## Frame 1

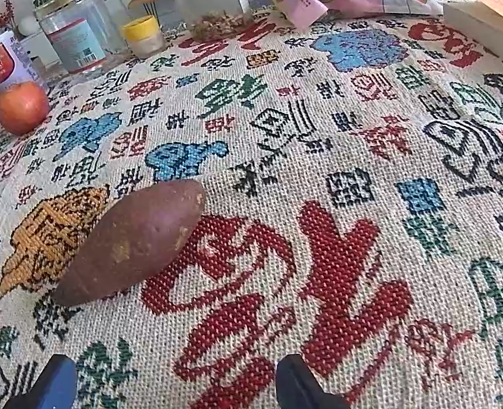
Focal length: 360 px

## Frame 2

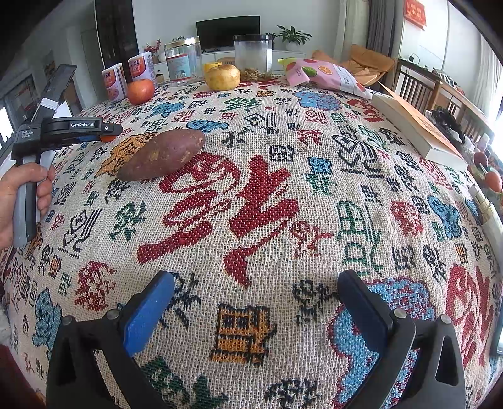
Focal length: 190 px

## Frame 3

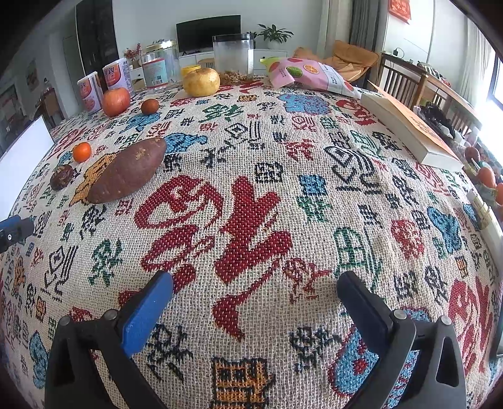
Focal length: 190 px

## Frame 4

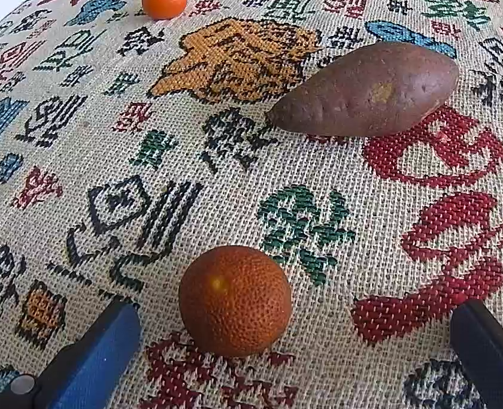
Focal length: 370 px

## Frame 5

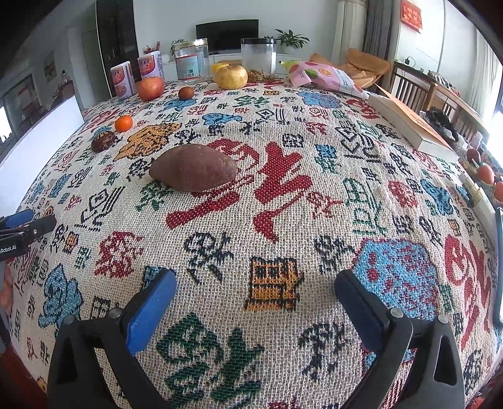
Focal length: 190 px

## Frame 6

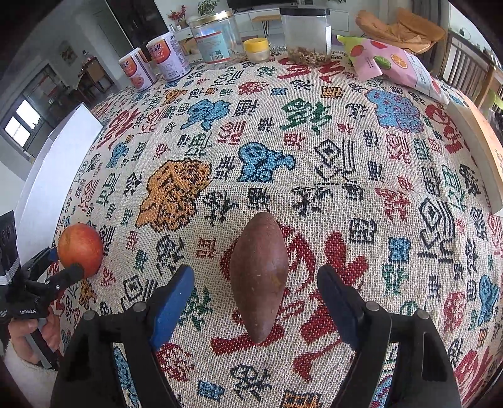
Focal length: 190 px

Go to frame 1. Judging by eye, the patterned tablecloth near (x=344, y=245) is 16 cm from the camera.
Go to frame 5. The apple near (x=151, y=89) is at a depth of 32 cm.
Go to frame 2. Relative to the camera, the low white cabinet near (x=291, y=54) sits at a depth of 181 cm.
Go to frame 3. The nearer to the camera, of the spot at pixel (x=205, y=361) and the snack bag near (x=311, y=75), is the spot at pixel (x=205, y=361).
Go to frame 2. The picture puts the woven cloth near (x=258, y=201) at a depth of 15 cm.
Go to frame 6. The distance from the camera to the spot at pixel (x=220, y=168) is 19 cm.
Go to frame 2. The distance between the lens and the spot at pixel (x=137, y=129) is 24 cm.
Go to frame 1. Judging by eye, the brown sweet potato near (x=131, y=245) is 15 cm from the camera.
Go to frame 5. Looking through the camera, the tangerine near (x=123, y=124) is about 23 cm away.
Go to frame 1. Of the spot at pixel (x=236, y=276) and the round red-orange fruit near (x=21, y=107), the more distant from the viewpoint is the round red-orange fruit near (x=21, y=107).
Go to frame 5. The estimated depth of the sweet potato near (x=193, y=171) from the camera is 13 cm.
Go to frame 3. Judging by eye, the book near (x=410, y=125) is 21 cm from the camera.
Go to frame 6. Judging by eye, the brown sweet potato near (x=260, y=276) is 11 cm from the camera.
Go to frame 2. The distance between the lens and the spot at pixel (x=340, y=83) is 30 cm.
